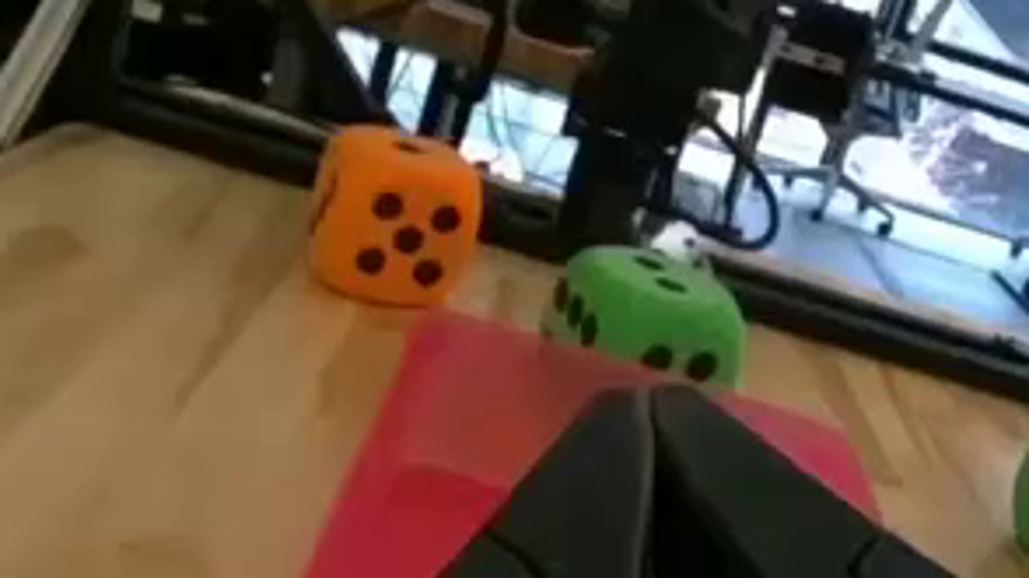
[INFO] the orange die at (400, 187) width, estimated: 8.7 cm
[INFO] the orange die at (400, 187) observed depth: 60.6 cm
